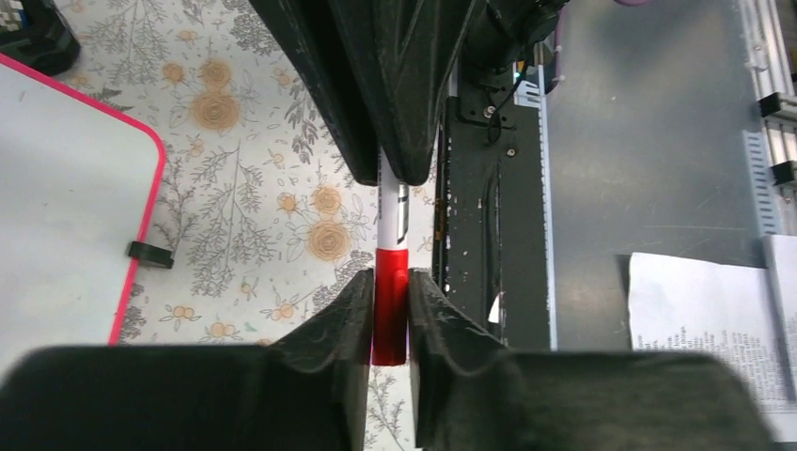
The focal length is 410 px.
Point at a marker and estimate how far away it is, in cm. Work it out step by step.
Location: (395, 211)
Edge pixels: (388, 365), (395, 177)
Size in pixels = sqrt((395 - 388)**2 + (365 - 177)**2) = 188 px
Physical size ~ 5.9 cm
Distance = focal length * physical size / size in pixels = 410 * 5.9 / 188 = 12.9 cm
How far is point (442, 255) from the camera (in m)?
0.43
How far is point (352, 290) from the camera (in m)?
0.12
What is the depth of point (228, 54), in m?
0.42
